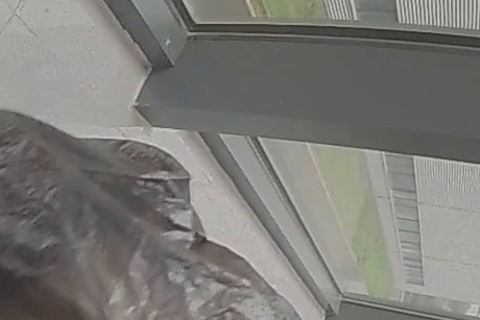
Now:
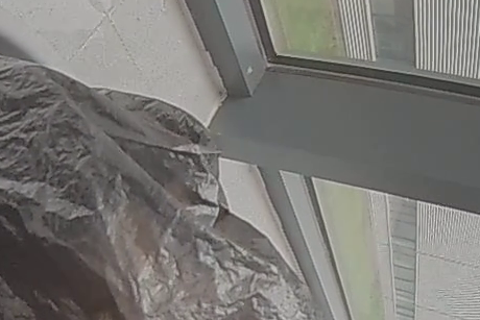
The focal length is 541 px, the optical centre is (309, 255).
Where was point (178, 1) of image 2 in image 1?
out of view
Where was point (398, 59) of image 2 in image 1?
[306, 13]
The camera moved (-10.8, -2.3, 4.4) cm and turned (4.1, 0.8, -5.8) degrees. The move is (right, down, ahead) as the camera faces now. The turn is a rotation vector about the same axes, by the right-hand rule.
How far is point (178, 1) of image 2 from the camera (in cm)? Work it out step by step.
Same point in image 1: out of view, so can't triangulate
Depth by eye ≈ 64.0 cm
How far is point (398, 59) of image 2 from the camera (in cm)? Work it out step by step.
Same point in image 1: (306, 13)
Lens distortion: too large to triangulate
Depth by eye ≈ 74.7 cm
